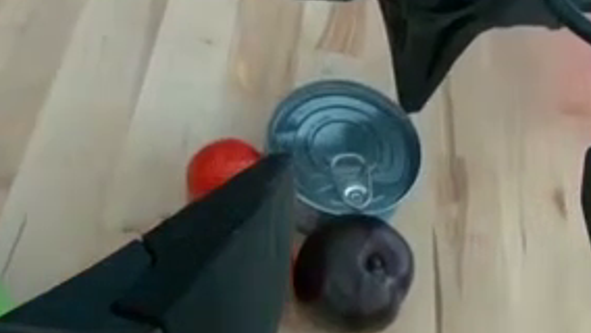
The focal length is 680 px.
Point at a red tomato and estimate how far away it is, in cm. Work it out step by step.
Position in the image: (223, 157)
Edge pixels: (187, 182), (246, 144)
Size in pixels = sqrt((246 - 187)^2 + (182 - 144)^2) = 70 px
True size: about 3.5 cm
Distance from the camera = focal length * true size / size in pixels = 680 * 3.5 / 70 = 34.0 cm
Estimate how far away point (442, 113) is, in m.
0.44
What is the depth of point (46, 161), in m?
0.35
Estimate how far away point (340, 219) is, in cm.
32.6
